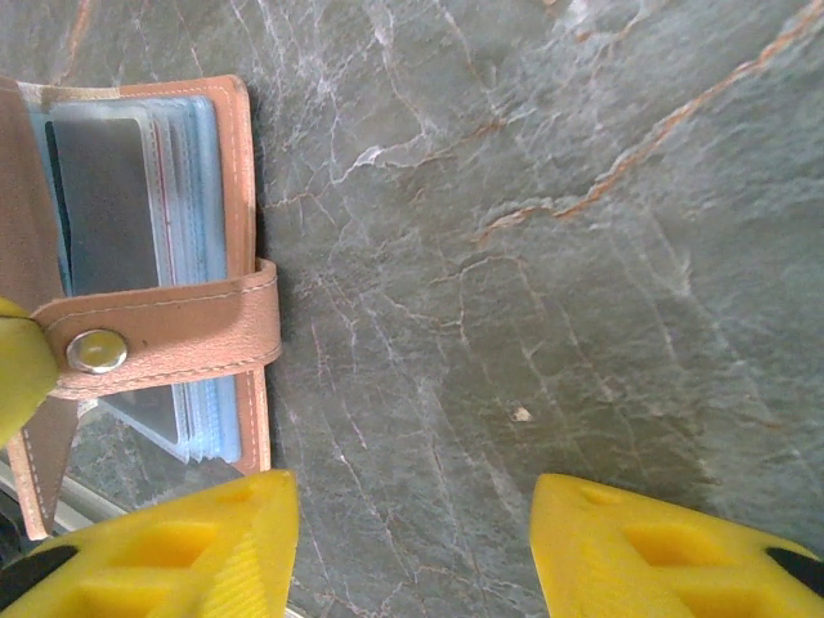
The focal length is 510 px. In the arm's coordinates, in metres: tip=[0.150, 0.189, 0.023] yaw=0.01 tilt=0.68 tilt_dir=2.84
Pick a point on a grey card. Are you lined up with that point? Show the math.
Grey card: pixel (104, 207)
Where the gripper would land if lowered vertically: (454, 465)
Offset right in the image ≈ -0.094 m
Offset up in the image ≈ 0.049 m
Image right, in the arm's axes = (cos(yaw), sin(yaw)) = (cos(0.01), sin(0.01)) = (1.000, 0.010)
Image up, in the arm's axes = (-sin(yaw), cos(yaw)) = (-0.010, 1.000)
Move = offset right * image right + offset up * image up = -0.094 * (1.000, 0.010) + 0.049 * (-0.010, 1.000) = (-0.094, 0.048) m
New position = tip + move = (0.150, 0.189) + (-0.094, 0.048) = (0.056, 0.237) m
Distance to move = sqrt((-0.094)^2 + 0.048^2) = 0.106 m
Lined up (within 0.02 m)? 0.106 >= 0.02, so no
